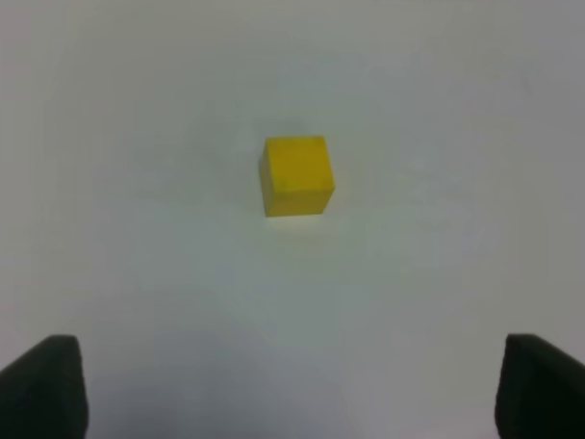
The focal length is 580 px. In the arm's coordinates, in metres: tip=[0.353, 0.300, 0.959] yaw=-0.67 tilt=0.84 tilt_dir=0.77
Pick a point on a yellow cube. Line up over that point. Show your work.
Yellow cube: pixel (297, 181)
Where the gripper would land: (231, 431)
Offset right in the picture ≈ 0.035 m
Offset up in the picture ≈ 0.140 m
Picture right, in the arm's axes = (cos(yaw), sin(yaw)) = (cos(-0.67), sin(-0.67)) = (0.784, -0.621)
Picture up, in the arm's axes = (-sin(yaw), cos(yaw)) = (0.621, 0.784)
Move = offset right × picture right + offset up × picture up = 0.035 × (0.784, -0.621) + 0.140 × (0.621, 0.784) = (0.114, 0.088) m
Goal = tip + move = (0.353, 0.300) + (0.114, 0.088) = (0.467, 0.388) m
Distance to move = √(0.114² + 0.088²) = 0.144 m
Lined up to begin with (within 0.02 m)? 0.144 ≥ 0.02, so no
